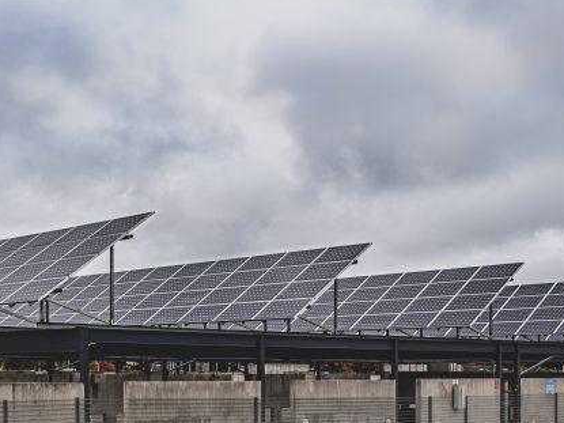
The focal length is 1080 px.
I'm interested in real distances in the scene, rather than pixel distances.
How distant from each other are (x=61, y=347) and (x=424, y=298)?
30770mm

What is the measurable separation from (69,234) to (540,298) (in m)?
41.6

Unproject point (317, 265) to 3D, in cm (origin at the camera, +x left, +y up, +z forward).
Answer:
(-151, -236, 4701)

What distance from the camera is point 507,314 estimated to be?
237 feet

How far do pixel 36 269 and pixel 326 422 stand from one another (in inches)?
470

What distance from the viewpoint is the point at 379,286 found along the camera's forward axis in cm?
6652

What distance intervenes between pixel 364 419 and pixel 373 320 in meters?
18.5

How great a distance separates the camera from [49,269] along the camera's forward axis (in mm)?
37797

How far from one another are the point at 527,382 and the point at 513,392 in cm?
208

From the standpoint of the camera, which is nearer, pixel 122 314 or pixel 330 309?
pixel 122 314

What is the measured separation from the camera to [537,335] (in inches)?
2730

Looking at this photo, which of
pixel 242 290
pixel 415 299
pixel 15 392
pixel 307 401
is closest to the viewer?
pixel 15 392

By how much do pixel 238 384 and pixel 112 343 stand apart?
4.63 m

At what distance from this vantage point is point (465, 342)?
48.8m

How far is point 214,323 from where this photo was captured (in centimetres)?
4651

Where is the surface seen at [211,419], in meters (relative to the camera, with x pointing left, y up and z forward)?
(2.39, -7.01, 36.36)

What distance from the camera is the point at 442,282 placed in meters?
62.7

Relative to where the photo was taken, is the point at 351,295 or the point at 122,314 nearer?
the point at 122,314

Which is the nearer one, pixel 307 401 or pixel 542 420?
pixel 307 401

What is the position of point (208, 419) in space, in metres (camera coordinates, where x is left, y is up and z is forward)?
(2.48, -6.99, 36.26)

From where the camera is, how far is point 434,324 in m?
56.3

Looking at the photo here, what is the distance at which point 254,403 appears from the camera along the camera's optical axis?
37856 millimetres

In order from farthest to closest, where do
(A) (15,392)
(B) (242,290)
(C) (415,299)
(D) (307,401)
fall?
(C) (415,299) → (B) (242,290) → (D) (307,401) → (A) (15,392)
